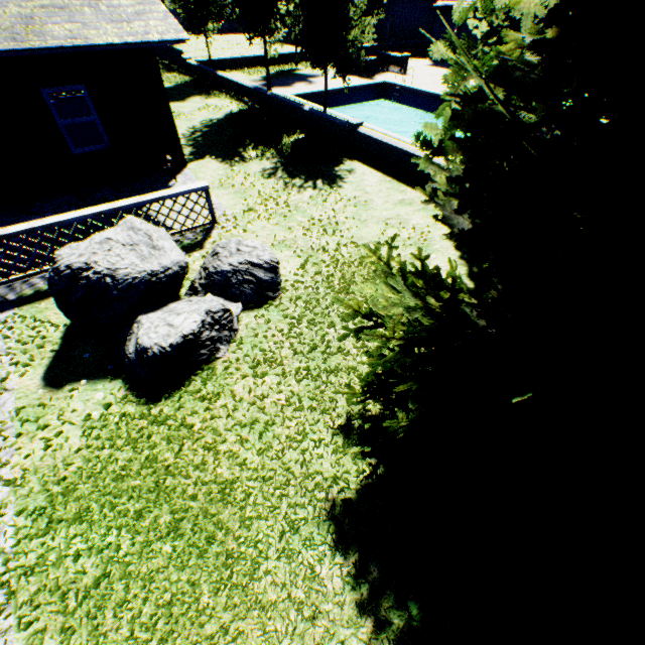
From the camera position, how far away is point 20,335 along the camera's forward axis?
19.1 ft

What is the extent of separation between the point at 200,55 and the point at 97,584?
1614 inches

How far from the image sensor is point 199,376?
515 centimetres

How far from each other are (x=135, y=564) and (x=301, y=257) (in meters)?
5.97

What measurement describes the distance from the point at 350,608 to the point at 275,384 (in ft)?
9.21

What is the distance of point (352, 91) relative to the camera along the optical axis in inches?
832

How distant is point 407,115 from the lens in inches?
850

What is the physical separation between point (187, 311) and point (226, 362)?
107 centimetres

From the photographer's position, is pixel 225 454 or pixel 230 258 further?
pixel 230 258

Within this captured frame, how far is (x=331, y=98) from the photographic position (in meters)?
20.6

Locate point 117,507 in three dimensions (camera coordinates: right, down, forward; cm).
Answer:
(-246, 222, 388)

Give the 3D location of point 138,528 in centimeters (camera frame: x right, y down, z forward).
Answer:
(-211, 236, 369)

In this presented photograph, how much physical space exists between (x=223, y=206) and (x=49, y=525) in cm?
800

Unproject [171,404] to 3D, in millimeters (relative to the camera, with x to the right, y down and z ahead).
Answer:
(-2243, 1223, 4801)

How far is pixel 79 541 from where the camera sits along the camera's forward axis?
3609 mm

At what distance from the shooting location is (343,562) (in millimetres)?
3465

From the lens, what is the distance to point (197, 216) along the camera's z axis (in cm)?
823

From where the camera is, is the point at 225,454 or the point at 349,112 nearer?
the point at 225,454

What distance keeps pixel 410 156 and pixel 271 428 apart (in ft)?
31.3

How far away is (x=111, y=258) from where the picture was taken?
5297 mm

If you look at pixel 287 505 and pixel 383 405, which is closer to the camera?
pixel 287 505

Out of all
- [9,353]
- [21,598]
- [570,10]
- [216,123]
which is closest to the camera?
[570,10]

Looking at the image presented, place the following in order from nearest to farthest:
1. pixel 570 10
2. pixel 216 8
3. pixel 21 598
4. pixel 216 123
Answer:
pixel 570 10, pixel 21 598, pixel 216 123, pixel 216 8
